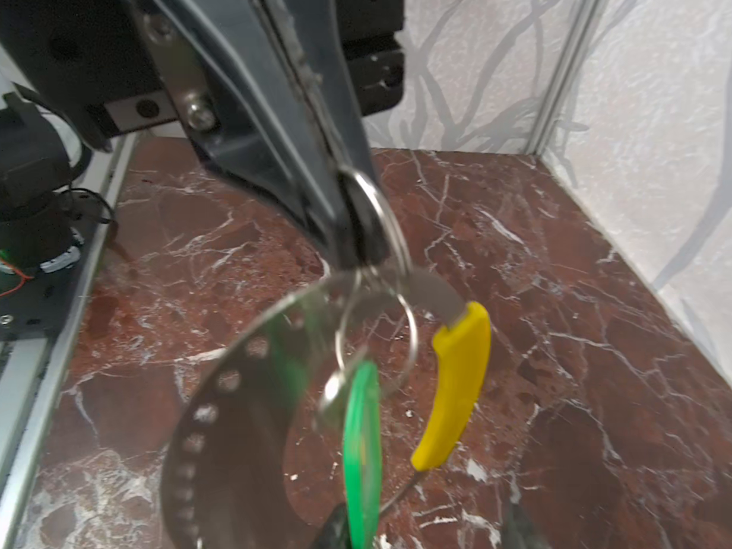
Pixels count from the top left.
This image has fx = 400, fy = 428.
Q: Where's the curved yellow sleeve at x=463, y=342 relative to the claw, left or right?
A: Right.
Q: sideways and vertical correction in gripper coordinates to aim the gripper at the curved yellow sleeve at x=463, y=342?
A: Right: 1.1 cm; up: 3.2 cm.
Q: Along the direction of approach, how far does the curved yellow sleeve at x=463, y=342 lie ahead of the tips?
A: ~2.2 cm.
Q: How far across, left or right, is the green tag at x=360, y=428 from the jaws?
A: Left: 1.1 cm.
